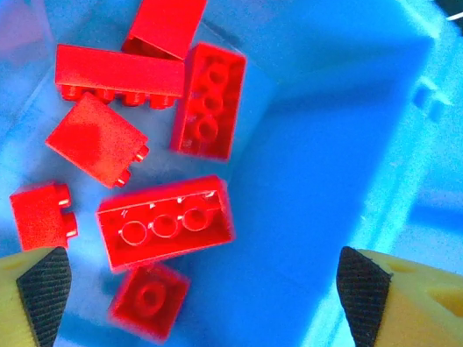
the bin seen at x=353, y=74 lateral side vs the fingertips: Right.
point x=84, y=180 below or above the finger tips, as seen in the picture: Above.
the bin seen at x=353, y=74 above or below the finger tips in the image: Above.
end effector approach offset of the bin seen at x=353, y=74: 10 cm.
